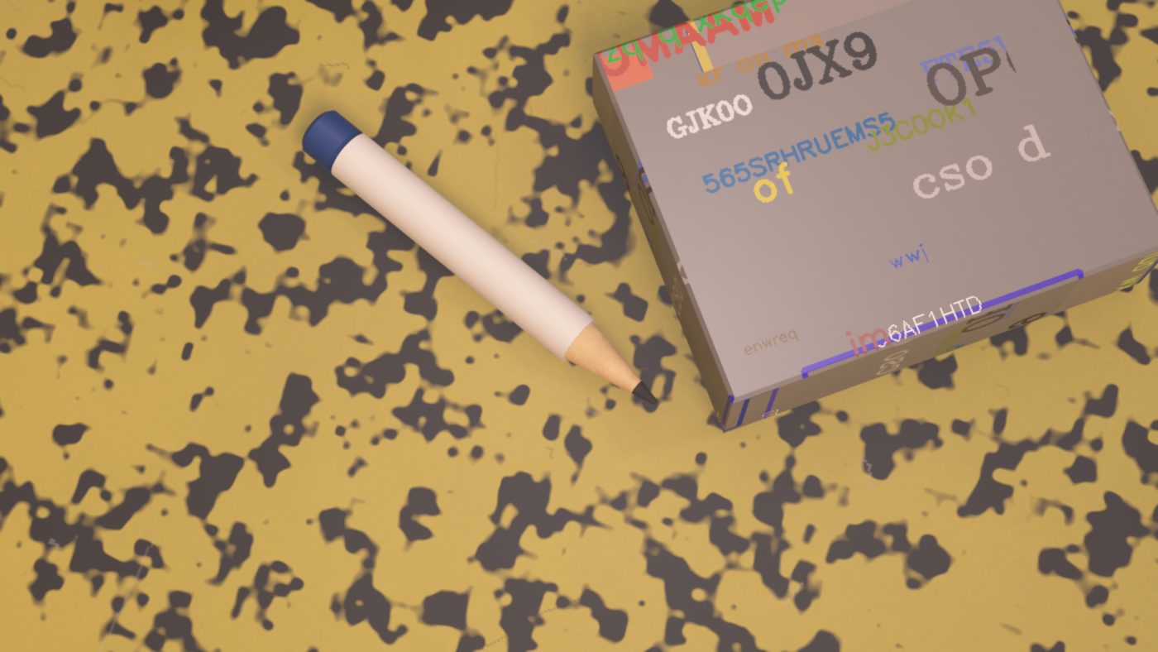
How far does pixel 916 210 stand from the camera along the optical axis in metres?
0.38

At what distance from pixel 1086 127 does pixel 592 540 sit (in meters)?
0.12

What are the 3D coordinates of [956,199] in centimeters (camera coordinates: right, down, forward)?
(7.1, -2.4, 38.0)

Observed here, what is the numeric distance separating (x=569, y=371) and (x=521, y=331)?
13 mm

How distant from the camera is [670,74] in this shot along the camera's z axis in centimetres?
38.7

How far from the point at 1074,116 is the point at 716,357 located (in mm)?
83

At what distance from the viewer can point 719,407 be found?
1.272 ft

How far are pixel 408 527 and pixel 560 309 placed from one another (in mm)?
51

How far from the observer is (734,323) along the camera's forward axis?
1.226 ft

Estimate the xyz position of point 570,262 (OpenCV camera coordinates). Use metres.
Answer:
(-0.002, -0.013, 0.404)

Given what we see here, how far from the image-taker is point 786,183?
381 mm

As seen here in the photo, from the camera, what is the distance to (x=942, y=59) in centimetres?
38.8

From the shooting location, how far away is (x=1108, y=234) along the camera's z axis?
0.38 meters

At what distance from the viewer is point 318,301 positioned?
0.40 metres

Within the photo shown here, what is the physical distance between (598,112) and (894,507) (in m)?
0.10

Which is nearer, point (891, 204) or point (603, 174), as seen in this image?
point (891, 204)

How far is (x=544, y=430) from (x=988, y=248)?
9.2cm

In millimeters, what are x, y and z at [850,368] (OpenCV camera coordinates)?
(51, 8, 379)

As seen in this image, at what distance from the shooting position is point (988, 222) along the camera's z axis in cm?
37.9
